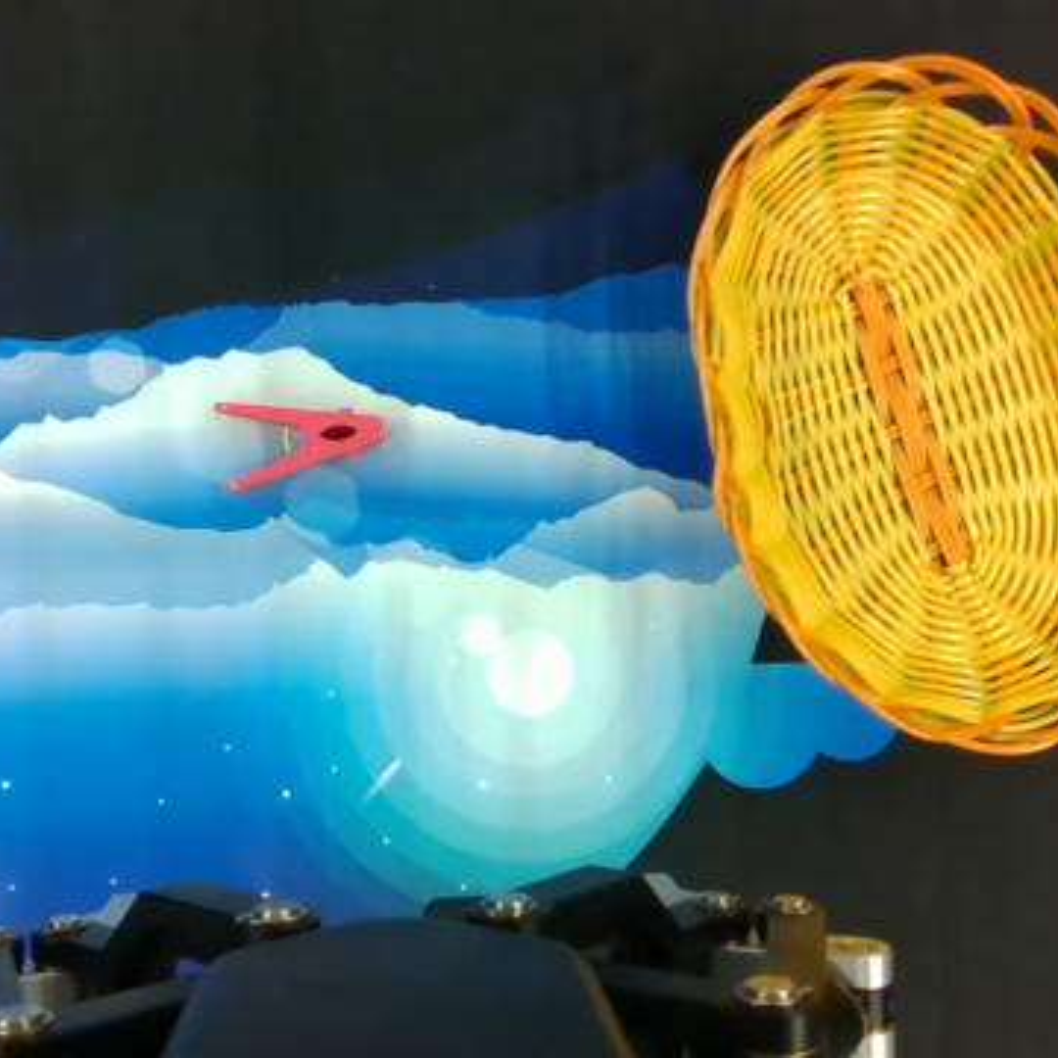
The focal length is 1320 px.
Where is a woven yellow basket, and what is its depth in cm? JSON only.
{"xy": [944, 412], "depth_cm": 43.9}
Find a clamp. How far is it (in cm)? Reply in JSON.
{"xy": [304, 445], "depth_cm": 44.1}
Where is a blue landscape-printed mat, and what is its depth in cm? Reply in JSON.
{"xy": [127, 677], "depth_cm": 44.7}
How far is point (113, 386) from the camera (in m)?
0.445
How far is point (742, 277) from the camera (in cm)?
42.9
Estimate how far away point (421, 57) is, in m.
0.445
